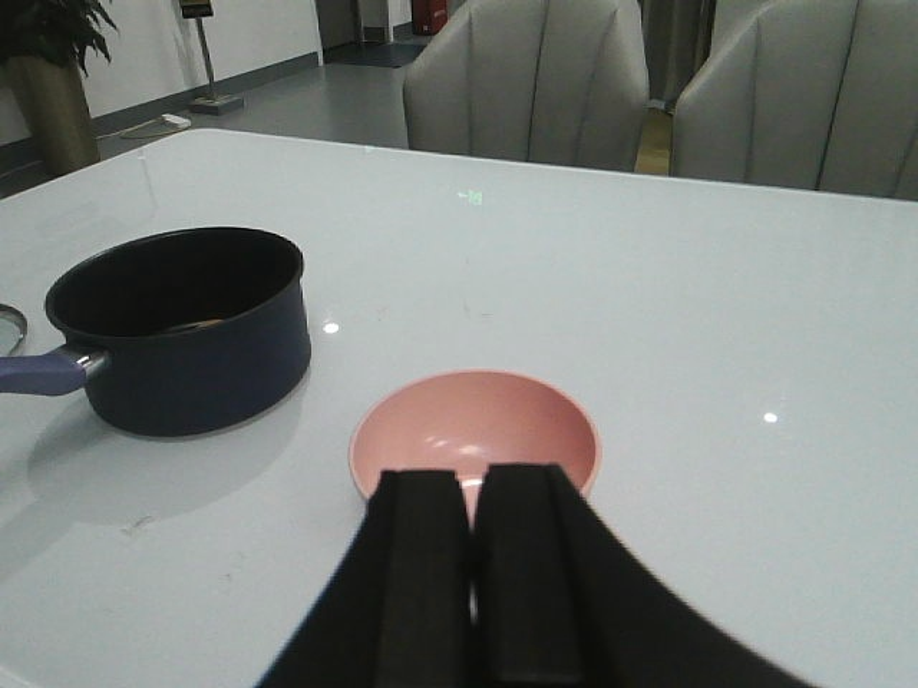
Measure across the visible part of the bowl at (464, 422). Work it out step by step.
True size: about 13.2 cm
Edges: (350, 464), (588, 420)
Size in pixels = sqrt((588 - 350)^2 + (464 - 420)^2) = 242 px
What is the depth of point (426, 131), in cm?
142.5
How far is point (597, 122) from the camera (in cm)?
131.4
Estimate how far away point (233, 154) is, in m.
1.032
